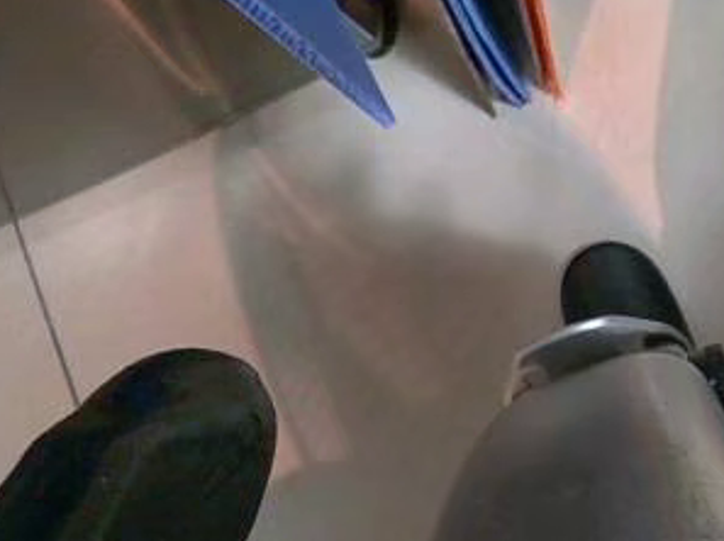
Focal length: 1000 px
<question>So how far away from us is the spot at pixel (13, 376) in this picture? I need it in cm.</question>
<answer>68.6 centimeters.</answer>
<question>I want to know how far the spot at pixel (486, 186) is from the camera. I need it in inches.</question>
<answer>23.6 inches.</answer>
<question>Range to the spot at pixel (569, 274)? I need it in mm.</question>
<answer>589 millimeters.</answer>
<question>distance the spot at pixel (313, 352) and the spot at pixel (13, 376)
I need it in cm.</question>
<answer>20.5 centimeters.</answer>
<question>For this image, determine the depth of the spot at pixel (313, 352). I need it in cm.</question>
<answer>63.4 centimeters.</answer>
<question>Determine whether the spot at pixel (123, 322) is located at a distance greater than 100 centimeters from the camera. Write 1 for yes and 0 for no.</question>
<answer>0</answer>
